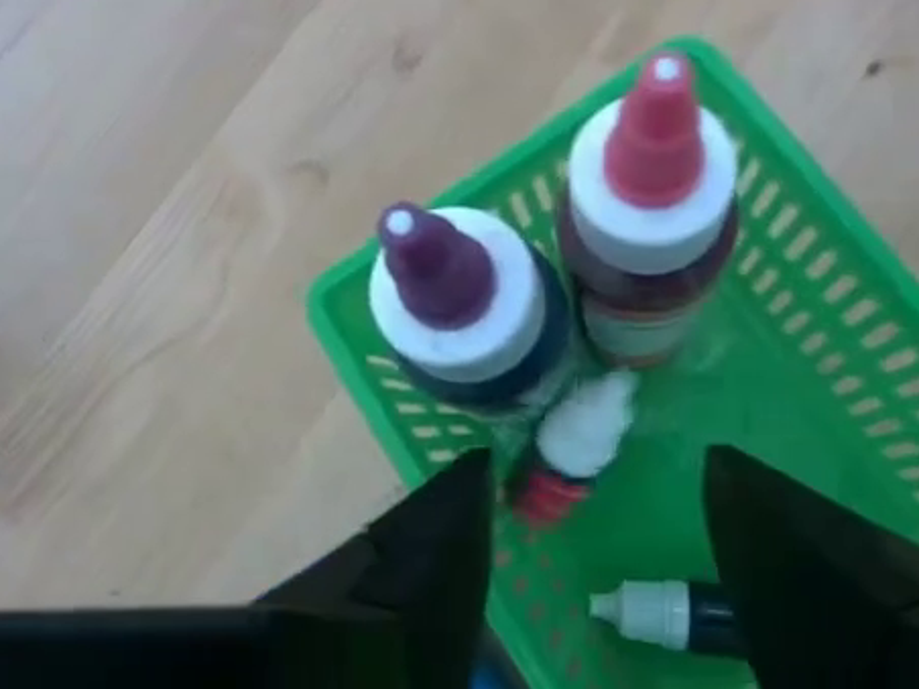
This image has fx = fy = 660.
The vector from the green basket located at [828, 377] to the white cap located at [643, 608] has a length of 3.1 inches.
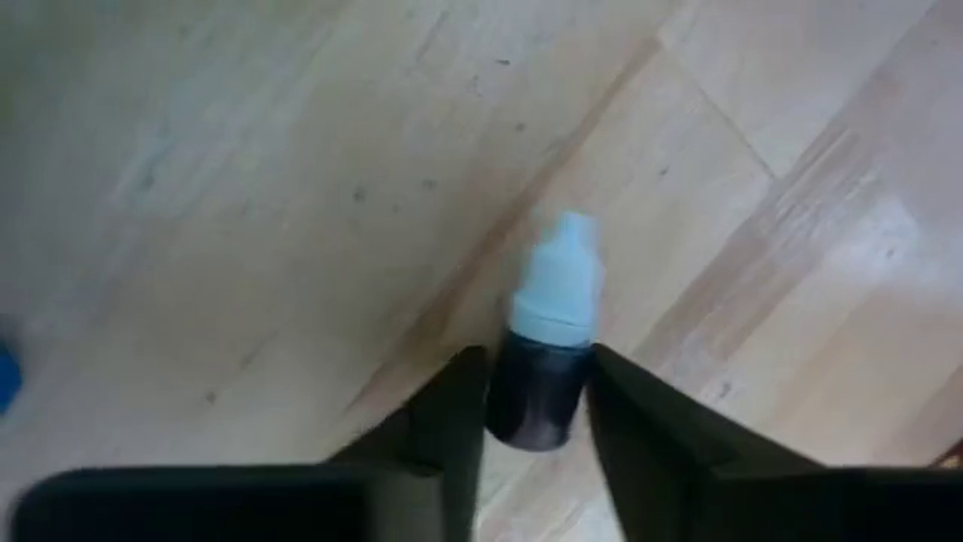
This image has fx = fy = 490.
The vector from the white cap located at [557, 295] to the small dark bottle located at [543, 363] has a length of 0.5 inches.
